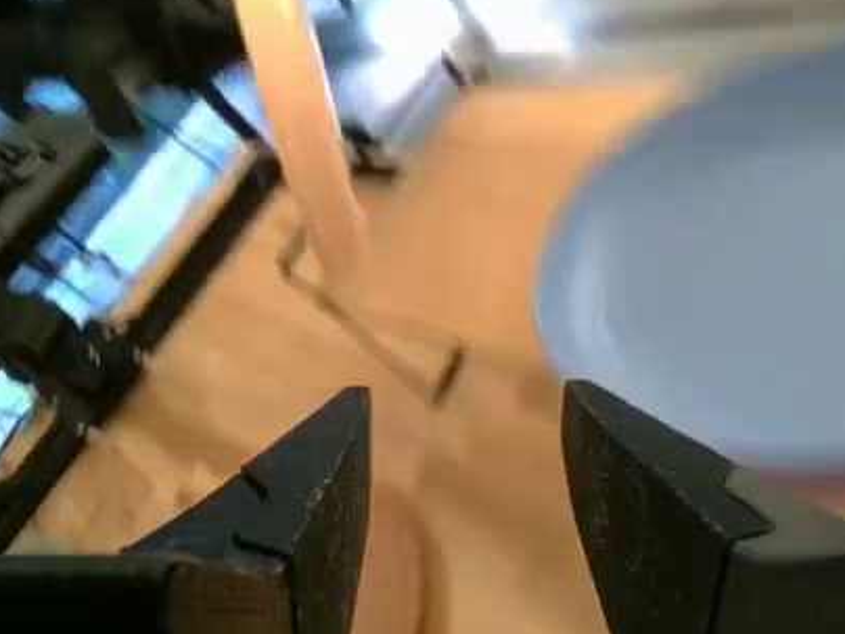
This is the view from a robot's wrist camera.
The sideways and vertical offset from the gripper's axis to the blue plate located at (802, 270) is 13.4 cm right and 2.3 cm down.
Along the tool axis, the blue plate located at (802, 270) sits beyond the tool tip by 13.9 cm.
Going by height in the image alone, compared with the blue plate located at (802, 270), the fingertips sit lower.
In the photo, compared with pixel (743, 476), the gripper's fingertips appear higher.
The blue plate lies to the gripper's right.
